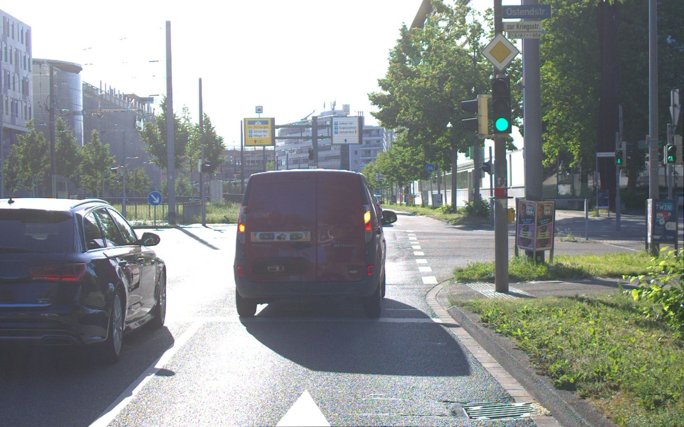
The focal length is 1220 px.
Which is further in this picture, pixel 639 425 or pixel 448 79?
pixel 448 79

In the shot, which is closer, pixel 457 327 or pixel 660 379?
pixel 660 379

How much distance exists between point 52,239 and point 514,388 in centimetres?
378

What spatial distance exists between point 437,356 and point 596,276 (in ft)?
31.2

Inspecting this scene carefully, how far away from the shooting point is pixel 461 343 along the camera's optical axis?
40.9 ft

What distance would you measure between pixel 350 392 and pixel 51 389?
2.33 m

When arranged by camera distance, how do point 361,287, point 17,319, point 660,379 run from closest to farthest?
1. point 660,379
2. point 17,319
3. point 361,287

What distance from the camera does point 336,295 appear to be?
45.2 feet

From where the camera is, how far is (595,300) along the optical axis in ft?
50.5

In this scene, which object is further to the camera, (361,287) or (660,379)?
(361,287)

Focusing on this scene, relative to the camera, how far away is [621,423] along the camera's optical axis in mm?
7311

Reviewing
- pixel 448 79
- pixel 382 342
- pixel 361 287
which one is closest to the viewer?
pixel 382 342

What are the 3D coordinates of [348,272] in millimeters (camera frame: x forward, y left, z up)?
(13822, -104, -716)

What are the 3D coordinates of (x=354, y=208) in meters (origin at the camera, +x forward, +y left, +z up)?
(13.88, -0.17, 0.01)

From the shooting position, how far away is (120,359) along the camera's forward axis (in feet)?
36.0

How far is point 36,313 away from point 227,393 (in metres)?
1.54

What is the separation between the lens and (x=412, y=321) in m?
14.5

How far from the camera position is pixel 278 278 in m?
13.9

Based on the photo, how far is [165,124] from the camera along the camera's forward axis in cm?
6974

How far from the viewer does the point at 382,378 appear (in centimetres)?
1000

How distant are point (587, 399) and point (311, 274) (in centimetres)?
605

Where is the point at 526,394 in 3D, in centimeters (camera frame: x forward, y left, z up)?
(930, -142, -140)

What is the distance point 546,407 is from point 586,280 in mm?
11562
